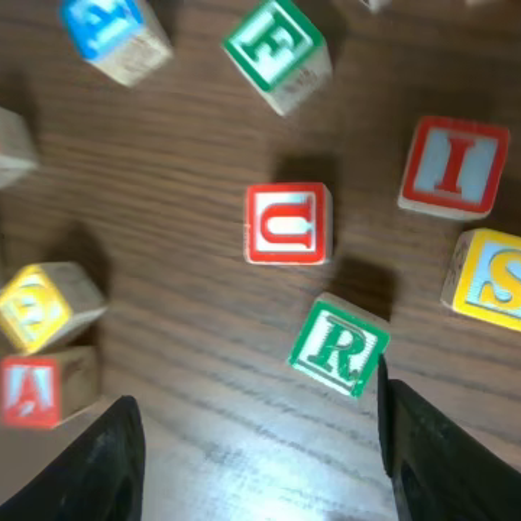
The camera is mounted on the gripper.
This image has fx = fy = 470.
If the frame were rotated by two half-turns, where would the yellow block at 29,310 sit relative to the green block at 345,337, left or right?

Left

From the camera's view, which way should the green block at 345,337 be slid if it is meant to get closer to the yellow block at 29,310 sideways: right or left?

Left

